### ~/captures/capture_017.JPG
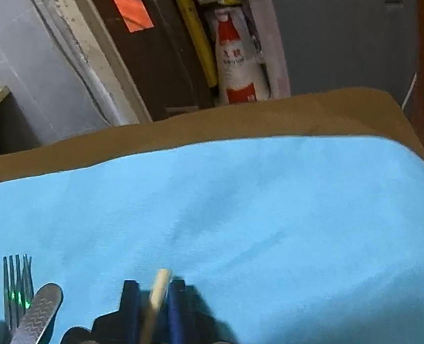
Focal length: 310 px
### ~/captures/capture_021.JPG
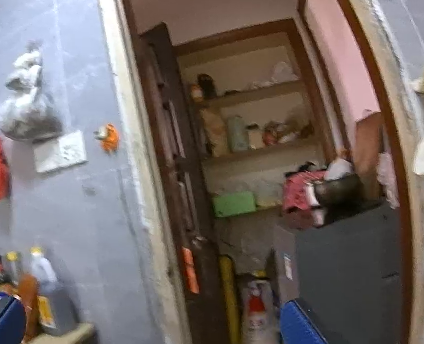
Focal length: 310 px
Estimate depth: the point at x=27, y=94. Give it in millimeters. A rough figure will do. In this image, the depth of the point at x=27, y=94 is roughly 745 mm.
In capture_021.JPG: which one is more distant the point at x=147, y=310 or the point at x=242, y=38 For the point at x=147, y=310 versus the point at x=242, y=38, the deeper object is the point at x=242, y=38.
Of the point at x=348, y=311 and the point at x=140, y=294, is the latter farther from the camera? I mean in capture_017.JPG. Yes.
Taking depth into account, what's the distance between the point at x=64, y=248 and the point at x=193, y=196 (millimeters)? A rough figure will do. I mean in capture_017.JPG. Measured point to point, the point at x=64, y=248 and the point at x=193, y=196 are 73 mm apart.
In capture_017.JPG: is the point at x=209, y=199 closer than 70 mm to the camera No.
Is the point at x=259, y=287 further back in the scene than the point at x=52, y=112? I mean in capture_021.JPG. Yes.
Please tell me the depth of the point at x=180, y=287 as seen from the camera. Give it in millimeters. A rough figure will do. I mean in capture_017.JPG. Measured from the camera, the point at x=180, y=287 is 110 mm away.
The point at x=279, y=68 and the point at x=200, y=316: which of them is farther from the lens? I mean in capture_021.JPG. Given the point at x=279, y=68 and the point at x=200, y=316, the farther one from the lens is the point at x=279, y=68.
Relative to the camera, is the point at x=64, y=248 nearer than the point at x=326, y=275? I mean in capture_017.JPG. No.
